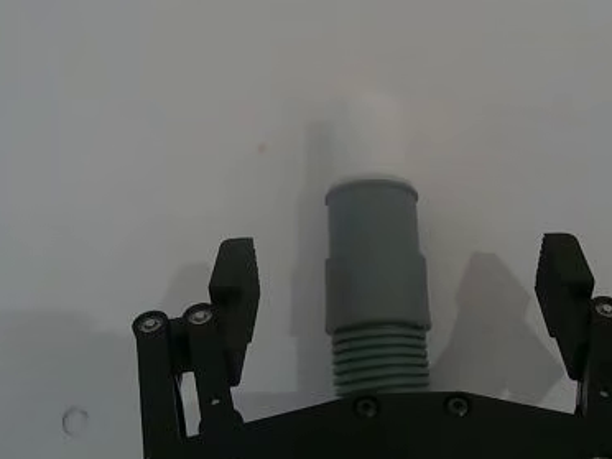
| farther from camera (the surface at <234, 160> vs the surface at <520, 384>) | The surface at <234, 160>. |
| foreground pick, the surface at <180, 81> vs the surface at <236, 242> | The surface at <236, 242>. |
| the surface at <354, 405> z distance from camera | 0.12 metres. |
| true distance the surface at <180, 81> to the surface at <234, 160> | 0.04 metres. |
| sensor-to-surface at <224, 209> distance | 0.21 metres. |
| spatial distance the surface at <236, 242> to the surface at <354, 405> | 0.07 metres. |
| the surface at <456, 13> depth estimate | 0.20 metres. |
